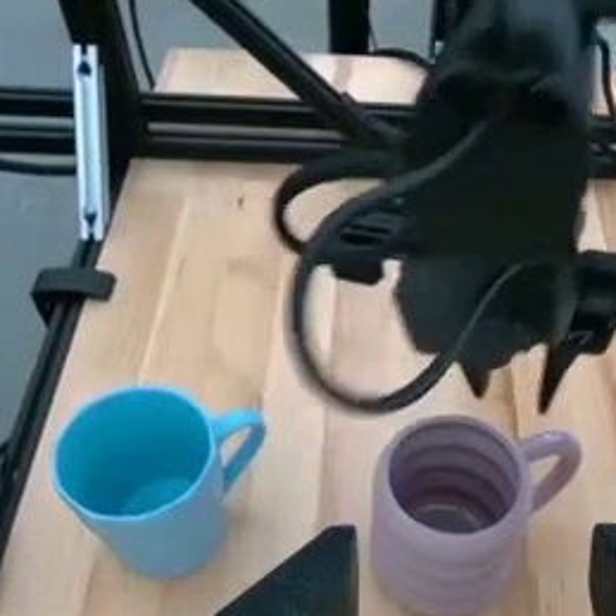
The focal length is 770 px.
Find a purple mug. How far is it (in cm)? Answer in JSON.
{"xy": [460, 498], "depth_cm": 45.9}
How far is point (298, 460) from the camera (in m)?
0.534
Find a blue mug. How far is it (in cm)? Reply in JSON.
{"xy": [143, 472], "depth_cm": 48.8}
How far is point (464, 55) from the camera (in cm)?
23.1
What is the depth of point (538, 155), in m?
0.243
